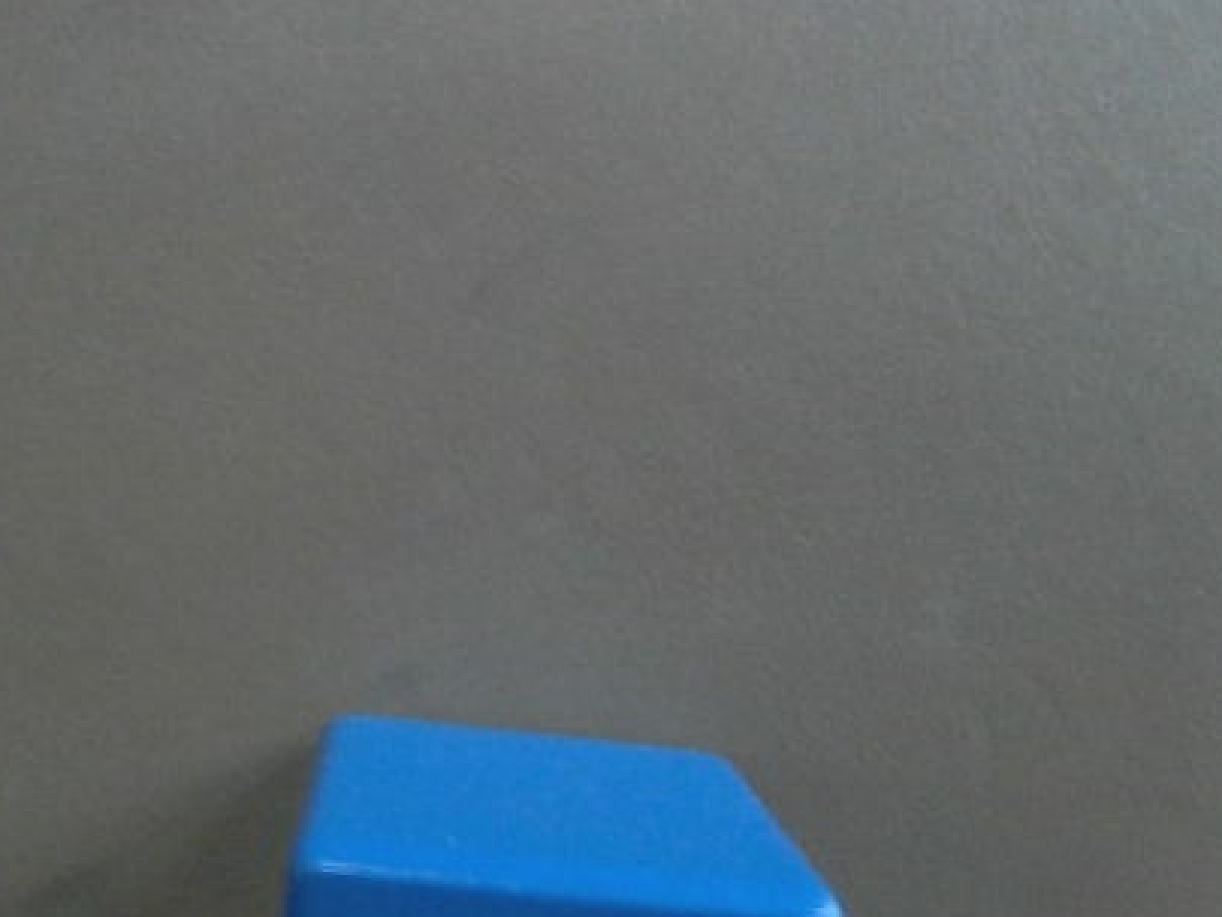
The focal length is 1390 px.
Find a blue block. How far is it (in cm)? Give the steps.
Pixel: (514, 879)
Edge pixels: (294, 873), (813, 873)
Size in the image = 813 - 294 = 519 px
Physical size ≈ 4.9 cm
Depth = focal length × physical size / size in the image = 1390 × 4.9 / 519 = 13.1 cm
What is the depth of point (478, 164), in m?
0.177
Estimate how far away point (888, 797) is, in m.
0.174
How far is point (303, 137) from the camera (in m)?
0.176
